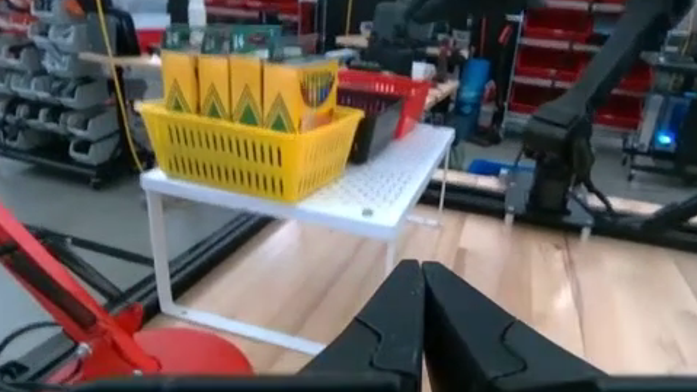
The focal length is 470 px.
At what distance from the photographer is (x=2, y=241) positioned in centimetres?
28.7

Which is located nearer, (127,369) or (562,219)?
(127,369)

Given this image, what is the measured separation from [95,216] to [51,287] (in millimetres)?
2438

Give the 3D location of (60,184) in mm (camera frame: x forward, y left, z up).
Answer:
(2800, 1647, 65)

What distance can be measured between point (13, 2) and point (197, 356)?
308.2 centimetres

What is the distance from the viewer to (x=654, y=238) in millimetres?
627

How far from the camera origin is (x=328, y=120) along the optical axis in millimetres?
396

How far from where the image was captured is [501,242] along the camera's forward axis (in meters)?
0.620

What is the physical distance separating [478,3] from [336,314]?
1.107 ft

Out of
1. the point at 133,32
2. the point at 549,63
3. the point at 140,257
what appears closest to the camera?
the point at 140,257

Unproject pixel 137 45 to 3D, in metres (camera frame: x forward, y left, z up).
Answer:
(2.416, 1.044, 0.744)

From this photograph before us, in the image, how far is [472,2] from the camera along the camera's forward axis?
46.4 cm

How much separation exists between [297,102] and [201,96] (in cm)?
8.4

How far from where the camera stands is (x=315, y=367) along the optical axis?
6.1 cm

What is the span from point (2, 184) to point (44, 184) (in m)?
0.210

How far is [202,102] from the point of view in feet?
1.245

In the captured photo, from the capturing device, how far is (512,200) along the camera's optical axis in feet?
2.281

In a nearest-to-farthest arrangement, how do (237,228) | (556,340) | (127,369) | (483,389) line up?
(483,389) < (127,369) < (556,340) < (237,228)

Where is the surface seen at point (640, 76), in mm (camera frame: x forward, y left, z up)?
(3356, -2175, 888)

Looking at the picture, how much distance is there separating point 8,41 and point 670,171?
427.1cm

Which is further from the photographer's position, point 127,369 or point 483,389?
point 127,369

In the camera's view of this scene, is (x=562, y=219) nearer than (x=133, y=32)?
Yes

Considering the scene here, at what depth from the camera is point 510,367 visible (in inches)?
2.30
